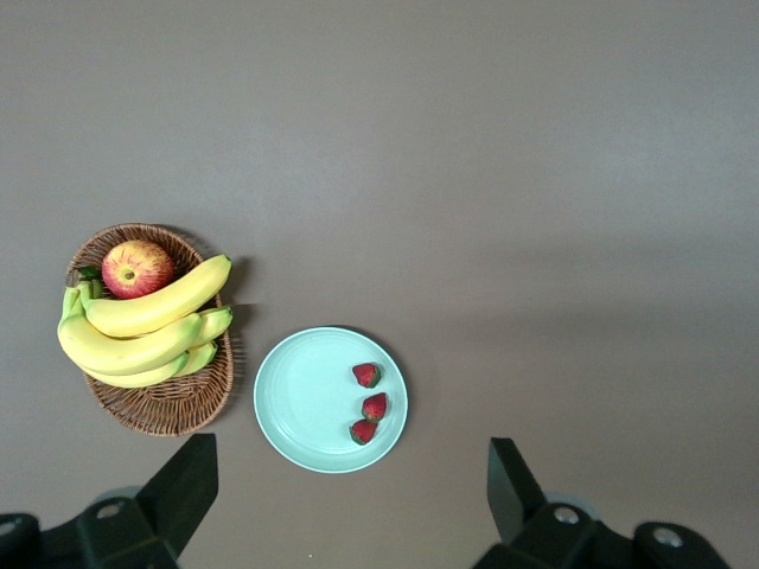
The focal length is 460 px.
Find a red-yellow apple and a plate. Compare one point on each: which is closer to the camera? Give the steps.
Red-yellow apple: at (138, 267), depth ≈ 52.5 cm
Plate: at (310, 396), depth ≈ 60.9 cm
Comparison: 52.5 < 60.9
Answer: red-yellow apple
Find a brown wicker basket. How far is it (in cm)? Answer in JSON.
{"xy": [172, 408], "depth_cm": 61.7}
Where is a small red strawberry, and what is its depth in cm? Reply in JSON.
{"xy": [368, 373], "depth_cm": 58.1}
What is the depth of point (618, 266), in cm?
55.7
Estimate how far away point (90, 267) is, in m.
0.562
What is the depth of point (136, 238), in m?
0.565
